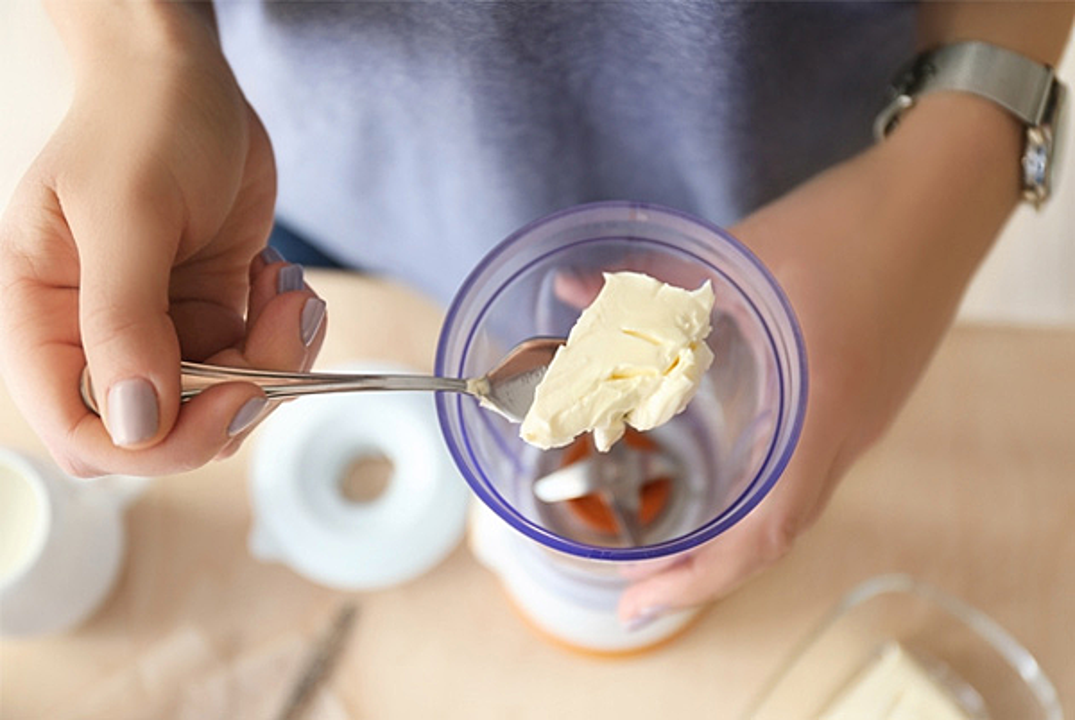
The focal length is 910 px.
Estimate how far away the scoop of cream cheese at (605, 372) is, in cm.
30.8
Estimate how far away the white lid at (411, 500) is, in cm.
54.4
